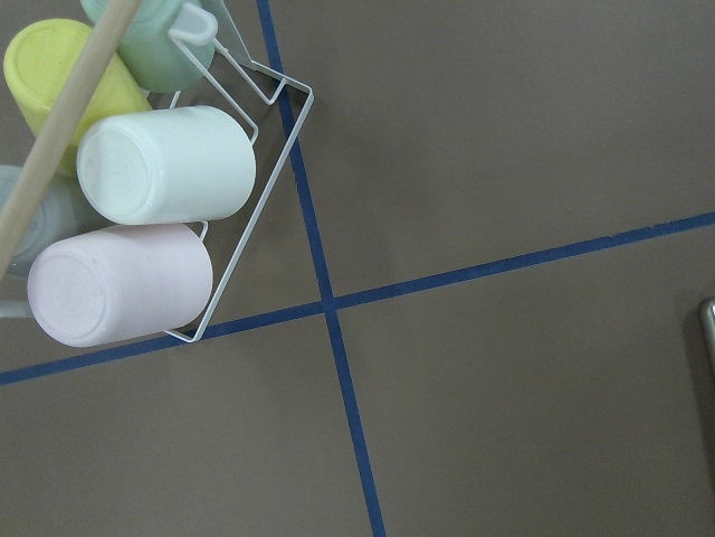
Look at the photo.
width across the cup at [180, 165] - 6 centimetres
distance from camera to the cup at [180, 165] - 28 centimetres
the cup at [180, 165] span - 10 centimetres
